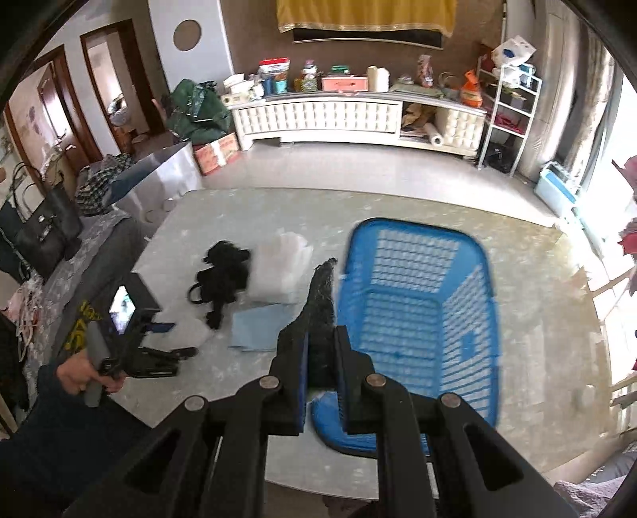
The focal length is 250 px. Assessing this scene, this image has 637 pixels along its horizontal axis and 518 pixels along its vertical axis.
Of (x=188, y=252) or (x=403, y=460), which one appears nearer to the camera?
(x=403, y=460)

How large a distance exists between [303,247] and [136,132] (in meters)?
4.287

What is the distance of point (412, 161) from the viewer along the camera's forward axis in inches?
52.96

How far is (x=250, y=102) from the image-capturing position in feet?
4.127

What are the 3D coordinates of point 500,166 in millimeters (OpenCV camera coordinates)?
(1265, -738, 1256)

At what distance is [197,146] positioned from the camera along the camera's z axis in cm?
133.0

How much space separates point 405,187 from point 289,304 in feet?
3.543

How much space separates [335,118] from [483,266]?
57.58 inches

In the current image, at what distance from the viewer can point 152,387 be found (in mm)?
311

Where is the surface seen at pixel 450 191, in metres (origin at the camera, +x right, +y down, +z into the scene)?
(0.720, -0.440, 1.168)

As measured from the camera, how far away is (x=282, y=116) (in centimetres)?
136.1

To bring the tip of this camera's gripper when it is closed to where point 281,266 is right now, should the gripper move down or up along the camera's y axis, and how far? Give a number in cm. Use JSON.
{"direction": "up", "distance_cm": 4.4}

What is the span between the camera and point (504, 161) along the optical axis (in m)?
1.233

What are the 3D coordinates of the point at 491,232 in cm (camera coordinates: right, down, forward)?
(36.9, -8.5, 43.1)

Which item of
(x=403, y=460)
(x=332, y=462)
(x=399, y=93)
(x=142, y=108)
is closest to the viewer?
(x=403, y=460)

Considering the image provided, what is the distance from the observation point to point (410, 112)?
1.338 metres

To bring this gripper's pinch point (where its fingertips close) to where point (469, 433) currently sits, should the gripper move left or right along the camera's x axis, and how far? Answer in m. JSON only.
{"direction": "right", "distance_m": 0.043}

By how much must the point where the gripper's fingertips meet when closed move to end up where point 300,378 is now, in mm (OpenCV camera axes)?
(-8, 1, -50)

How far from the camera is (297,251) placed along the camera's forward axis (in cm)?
39.6

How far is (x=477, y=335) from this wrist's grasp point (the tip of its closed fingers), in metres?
0.198

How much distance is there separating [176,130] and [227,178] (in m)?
0.635

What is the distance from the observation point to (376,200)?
515mm

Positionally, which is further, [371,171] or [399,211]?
[371,171]

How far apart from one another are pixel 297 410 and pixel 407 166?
1.518m

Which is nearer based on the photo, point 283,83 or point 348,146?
point 283,83

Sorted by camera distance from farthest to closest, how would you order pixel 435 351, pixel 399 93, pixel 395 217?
pixel 399 93 > pixel 395 217 > pixel 435 351

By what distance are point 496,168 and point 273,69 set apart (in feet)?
5.410
